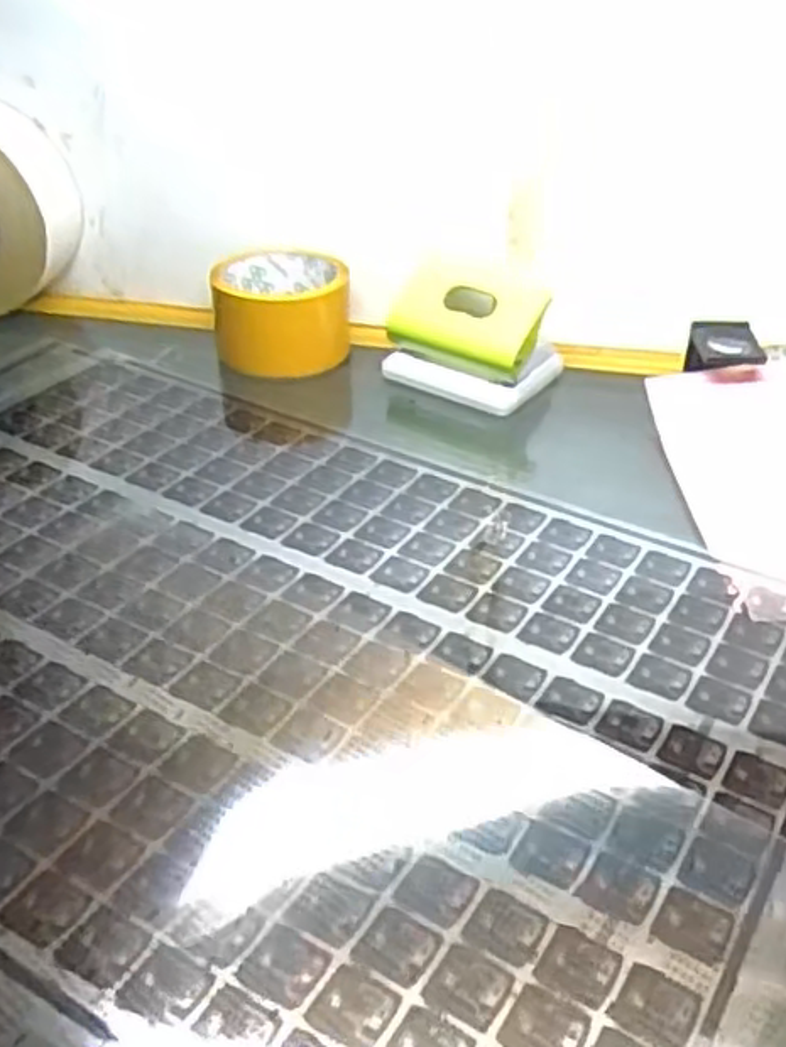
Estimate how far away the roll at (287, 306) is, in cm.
70.9
